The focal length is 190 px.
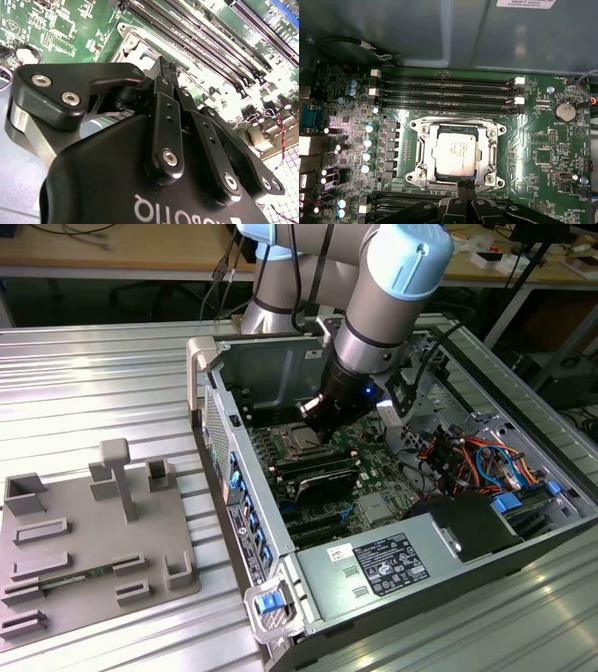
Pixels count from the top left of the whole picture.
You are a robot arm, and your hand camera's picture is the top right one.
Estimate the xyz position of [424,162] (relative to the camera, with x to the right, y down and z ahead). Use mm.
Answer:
(-24, 48, 189)

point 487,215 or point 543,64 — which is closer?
point 487,215

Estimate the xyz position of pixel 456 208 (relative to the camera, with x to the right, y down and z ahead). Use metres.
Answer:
(0.005, 0.050, 0.099)

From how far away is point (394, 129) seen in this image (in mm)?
194

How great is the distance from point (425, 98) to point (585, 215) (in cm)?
20.5

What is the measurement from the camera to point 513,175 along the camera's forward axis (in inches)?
7.58

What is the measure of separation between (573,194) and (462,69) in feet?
0.580

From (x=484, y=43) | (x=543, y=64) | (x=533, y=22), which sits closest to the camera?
(x=533, y=22)

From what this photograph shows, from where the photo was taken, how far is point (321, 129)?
199 mm

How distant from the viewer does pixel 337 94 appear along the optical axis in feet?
0.667

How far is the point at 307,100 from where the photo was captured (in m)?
0.195

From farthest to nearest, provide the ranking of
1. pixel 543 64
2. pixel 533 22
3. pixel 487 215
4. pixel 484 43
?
pixel 543 64, pixel 484 43, pixel 533 22, pixel 487 215

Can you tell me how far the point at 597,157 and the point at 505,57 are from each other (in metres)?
0.160

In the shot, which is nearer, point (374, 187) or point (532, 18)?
point (532, 18)

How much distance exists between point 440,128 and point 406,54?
0.270ft

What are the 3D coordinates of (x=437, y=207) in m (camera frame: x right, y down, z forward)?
(-0.006, 0.053, 0.105)

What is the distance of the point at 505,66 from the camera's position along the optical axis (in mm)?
190

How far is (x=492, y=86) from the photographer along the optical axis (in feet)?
0.659

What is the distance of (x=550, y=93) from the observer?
20.1 cm

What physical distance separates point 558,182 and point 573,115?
7.2cm

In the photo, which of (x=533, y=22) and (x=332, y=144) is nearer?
(x=533, y=22)

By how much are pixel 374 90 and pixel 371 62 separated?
0.039 metres

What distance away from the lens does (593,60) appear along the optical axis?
16.6 cm
